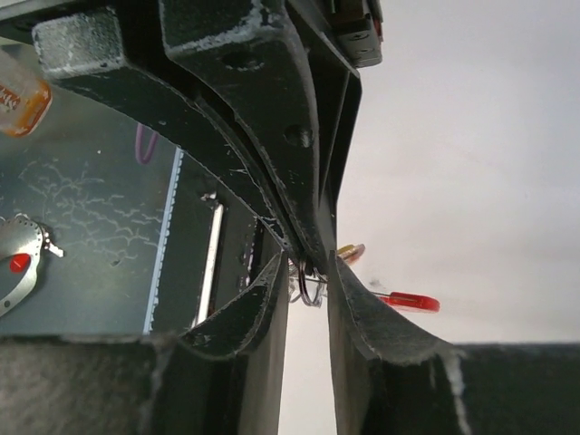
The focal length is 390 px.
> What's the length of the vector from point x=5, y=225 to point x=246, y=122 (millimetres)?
Best guess: 608 mm.
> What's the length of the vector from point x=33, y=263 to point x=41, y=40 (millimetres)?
Best guess: 560 mm.
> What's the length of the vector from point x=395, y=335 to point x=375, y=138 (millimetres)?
Best guess: 459 mm.
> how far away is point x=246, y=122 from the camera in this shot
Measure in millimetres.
I'd estimate 96 mm.
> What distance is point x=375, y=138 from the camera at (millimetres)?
506 mm or so.
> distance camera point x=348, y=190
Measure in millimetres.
About 497 mm from the camera.
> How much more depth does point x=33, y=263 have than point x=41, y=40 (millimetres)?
That's about 464 mm.
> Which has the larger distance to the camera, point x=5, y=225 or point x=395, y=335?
Point x=5, y=225 is farther.
